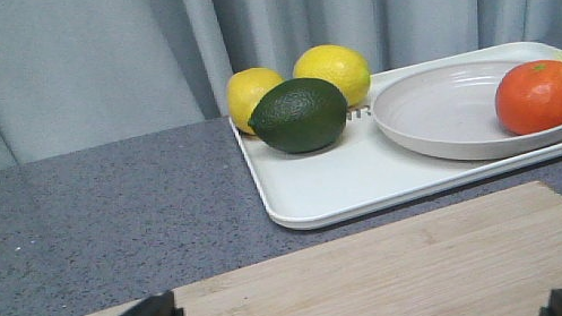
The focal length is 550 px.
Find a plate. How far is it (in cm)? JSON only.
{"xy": [438, 112], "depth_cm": 54.9}
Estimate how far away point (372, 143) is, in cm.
50.6
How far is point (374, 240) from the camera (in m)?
0.35
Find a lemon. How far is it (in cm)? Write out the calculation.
Pixel: (339, 65)
Edges: (305, 53), (369, 87)
Size in the image = sqrt((369 - 305)**2 + (87 - 53)**2) = 72 px
True size ~ 7.4 cm
Distance from the camera = focal length * true size / size in the image = 550 * 7.4 / 72 = 56.5 cm
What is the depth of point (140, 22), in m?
0.56
